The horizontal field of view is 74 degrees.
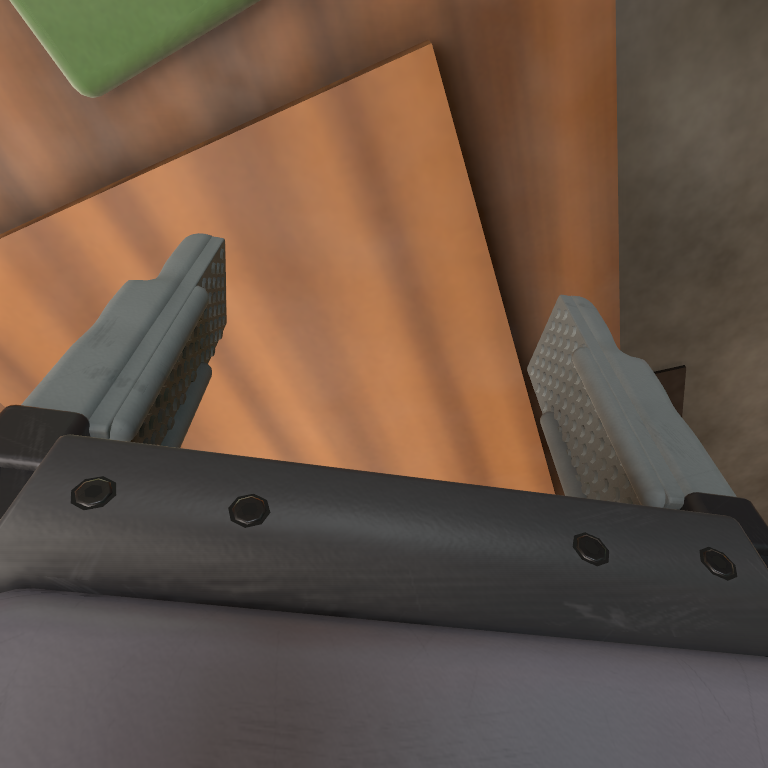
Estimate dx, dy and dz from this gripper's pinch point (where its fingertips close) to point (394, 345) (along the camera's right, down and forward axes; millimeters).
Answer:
(3, 5, 77)

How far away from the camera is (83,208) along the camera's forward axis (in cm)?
19.1

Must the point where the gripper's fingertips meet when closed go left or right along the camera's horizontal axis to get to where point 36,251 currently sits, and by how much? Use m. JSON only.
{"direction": "left", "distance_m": 0.138}

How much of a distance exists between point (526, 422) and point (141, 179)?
199 millimetres

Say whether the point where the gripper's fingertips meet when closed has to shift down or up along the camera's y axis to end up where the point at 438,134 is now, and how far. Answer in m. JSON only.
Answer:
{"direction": "up", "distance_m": 0.064}

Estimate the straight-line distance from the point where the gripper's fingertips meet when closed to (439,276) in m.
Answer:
0.064

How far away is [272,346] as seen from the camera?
0.229 m

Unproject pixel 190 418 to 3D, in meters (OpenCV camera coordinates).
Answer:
(-0.045, 0.008, 0.118)

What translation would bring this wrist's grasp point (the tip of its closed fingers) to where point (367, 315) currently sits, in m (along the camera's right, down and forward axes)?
(-0.009, -0.007, 0.068)

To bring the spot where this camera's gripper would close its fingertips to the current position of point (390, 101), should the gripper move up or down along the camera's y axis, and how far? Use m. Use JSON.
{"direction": "up", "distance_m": 0.072}

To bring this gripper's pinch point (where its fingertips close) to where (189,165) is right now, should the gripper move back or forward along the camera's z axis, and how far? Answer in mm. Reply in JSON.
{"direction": "forward", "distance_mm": 30}

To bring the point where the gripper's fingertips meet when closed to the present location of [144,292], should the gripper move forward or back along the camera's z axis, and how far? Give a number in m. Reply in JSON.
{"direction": "back", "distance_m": 0.043}

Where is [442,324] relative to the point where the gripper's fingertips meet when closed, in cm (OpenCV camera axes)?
(2.4, -0.4, 7.1)

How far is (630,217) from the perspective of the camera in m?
1.082

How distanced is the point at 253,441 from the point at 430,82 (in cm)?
18.2

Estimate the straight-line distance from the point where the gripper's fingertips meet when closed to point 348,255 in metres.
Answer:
0.061

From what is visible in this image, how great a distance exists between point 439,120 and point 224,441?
181 mm

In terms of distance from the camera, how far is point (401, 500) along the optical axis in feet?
0.217

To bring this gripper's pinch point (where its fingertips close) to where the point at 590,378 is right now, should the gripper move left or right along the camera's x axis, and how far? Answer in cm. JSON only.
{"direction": "right", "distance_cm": 4.6}

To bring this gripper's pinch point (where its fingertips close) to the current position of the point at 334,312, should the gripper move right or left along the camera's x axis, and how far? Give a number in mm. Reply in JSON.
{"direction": "left", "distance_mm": 23}
